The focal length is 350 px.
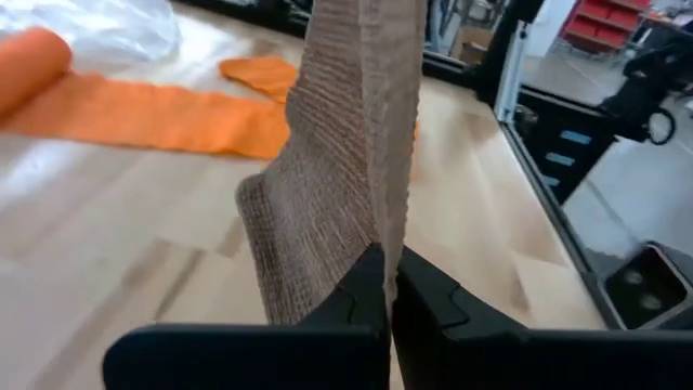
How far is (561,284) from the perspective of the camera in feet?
0.801

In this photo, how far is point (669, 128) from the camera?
0.561 meters

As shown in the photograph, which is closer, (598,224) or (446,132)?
(446,132)

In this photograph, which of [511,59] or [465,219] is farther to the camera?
[511,59]

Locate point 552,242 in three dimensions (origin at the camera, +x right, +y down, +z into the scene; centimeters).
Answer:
(16.6, 3.6, 28.3)

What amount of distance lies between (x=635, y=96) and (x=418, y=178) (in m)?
0.483

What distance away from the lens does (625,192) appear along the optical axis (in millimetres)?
2393

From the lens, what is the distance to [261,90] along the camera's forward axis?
36.1cm

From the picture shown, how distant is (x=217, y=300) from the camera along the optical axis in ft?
0.559

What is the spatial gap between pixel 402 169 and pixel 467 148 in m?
0.321

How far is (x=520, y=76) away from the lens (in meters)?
0.497

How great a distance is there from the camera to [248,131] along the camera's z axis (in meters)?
0.293

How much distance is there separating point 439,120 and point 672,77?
1.259 ft

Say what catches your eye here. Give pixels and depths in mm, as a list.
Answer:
- flat strip (347, 141): 136 mm

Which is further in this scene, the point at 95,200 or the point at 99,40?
the point at 99,40

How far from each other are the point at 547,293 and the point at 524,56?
15.50 inches

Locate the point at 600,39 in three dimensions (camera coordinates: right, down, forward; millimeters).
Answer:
(3203, -2012, 4413)

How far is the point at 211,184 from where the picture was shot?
0.234 meters
